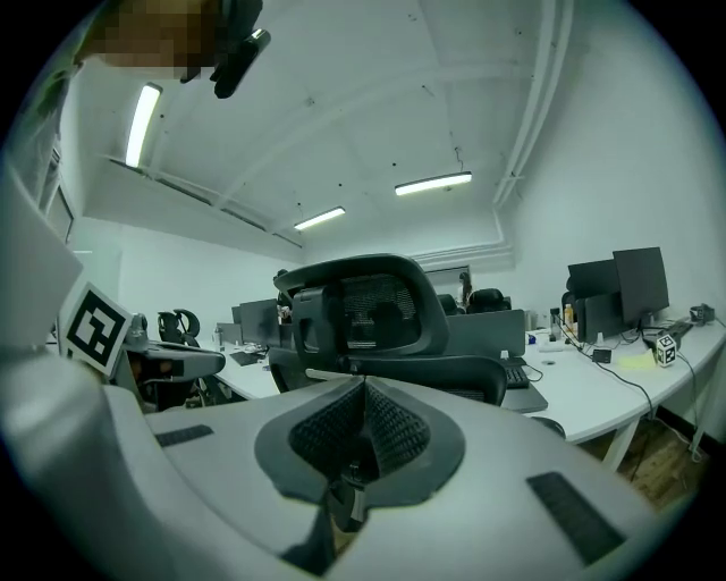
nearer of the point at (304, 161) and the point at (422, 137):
The point at (422, 137)
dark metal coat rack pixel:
Not in view
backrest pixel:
(364, 309)
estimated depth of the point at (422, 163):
2.48 m
